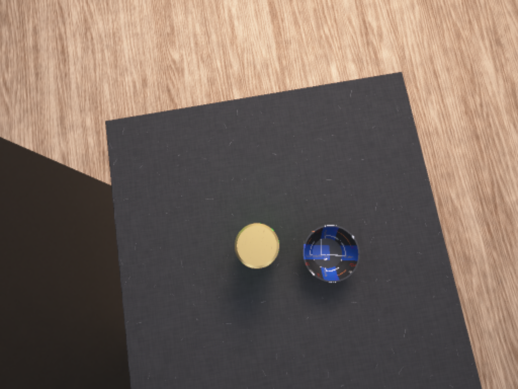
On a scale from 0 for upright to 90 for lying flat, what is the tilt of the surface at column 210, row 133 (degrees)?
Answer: 90
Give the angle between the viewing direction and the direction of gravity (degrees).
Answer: 10
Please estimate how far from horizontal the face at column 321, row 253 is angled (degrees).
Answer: 0
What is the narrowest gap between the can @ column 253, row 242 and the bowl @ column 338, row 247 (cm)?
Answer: 4.5
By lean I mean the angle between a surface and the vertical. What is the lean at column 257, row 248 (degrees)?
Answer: 90
